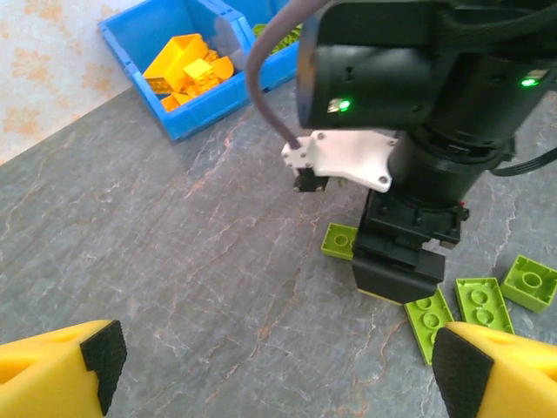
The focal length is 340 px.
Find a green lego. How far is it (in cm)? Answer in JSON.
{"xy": [528, 285], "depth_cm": 27.6}
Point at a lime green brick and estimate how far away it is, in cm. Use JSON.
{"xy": [337, 244], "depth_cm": 33.4}
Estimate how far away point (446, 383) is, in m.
0.088
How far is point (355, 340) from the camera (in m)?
0.292
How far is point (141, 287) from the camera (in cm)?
36.8
